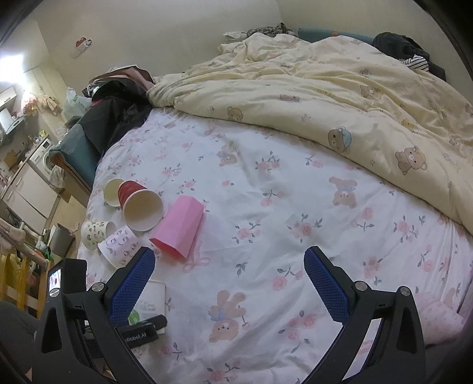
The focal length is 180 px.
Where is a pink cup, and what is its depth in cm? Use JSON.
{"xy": [174, 234], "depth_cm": 26.0}
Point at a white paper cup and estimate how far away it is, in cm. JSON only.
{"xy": [94, 232], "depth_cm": 30.5}
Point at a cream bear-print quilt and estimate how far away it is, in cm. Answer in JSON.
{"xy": [334, 92], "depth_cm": 37.7}
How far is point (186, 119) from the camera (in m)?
0.616
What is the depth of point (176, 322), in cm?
21.8
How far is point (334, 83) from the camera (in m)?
0.406
